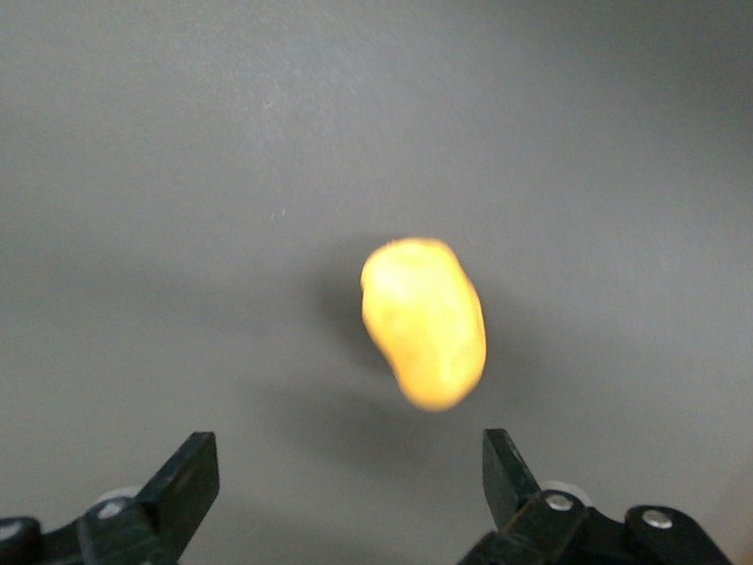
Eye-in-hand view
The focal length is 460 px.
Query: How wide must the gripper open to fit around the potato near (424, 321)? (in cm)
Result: 5.8
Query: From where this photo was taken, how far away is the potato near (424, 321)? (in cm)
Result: 22.0
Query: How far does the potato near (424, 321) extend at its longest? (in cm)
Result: 8.9
